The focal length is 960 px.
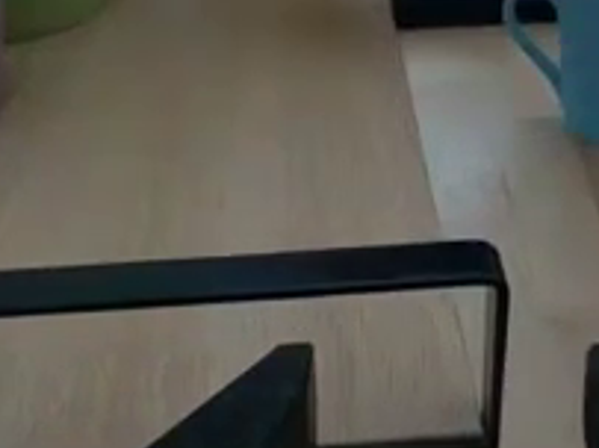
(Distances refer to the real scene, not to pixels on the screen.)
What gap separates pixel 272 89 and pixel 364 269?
13.8cm

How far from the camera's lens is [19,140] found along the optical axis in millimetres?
260

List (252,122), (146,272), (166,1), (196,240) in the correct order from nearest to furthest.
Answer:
1. (146,272)
2. (196,240)
3. (252,122)
4. (166,1)

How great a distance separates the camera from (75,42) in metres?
0.33

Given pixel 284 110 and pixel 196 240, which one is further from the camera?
pixel 284 110

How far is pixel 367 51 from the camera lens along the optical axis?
11.50 inches

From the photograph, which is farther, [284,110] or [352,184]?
[284,110]

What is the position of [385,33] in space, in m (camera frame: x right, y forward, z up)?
(0.028, 0.304, 0.061)

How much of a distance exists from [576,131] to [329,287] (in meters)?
0.44

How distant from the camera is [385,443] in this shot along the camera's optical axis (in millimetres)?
152

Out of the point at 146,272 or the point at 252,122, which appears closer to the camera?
the point at 146,272

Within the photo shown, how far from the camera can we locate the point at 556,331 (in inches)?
15.66

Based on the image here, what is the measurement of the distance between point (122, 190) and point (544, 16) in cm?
53.9

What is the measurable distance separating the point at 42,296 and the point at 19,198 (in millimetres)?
88

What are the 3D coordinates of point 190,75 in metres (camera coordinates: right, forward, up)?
(-0.032, 0.286, 0.044)

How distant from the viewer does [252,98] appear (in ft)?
0.87

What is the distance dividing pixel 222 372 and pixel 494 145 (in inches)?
16.06

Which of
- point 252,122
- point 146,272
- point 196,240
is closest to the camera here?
point 146,272

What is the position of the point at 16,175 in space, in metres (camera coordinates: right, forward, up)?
(-0.069, 0.241, 0.012)

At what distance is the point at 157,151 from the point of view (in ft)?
0.80

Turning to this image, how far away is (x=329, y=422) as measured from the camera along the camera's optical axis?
156 millimetres

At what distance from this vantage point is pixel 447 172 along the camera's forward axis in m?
0.53

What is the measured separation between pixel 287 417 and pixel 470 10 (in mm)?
671
